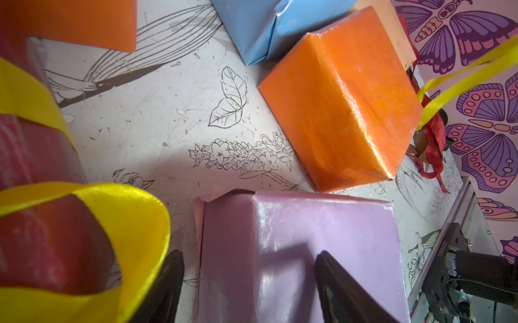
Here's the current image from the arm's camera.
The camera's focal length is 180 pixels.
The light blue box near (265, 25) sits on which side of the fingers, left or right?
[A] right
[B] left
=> A
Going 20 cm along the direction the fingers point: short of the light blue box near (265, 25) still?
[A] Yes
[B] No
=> B
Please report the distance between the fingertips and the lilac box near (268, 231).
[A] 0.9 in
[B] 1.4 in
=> A
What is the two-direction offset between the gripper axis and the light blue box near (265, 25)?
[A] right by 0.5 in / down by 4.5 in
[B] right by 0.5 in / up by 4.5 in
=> B
